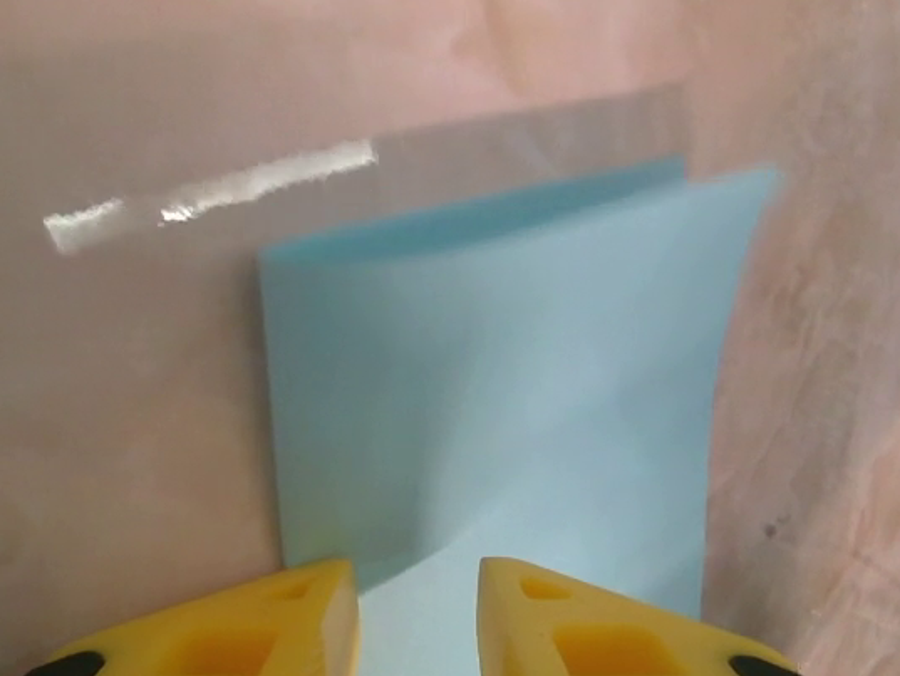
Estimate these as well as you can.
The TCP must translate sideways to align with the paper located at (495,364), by 1.3 centimeters to the right.
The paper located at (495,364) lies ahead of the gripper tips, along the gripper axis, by 2.2 centimeters.
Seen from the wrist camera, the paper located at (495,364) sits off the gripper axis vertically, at 2.4 centimeters up.
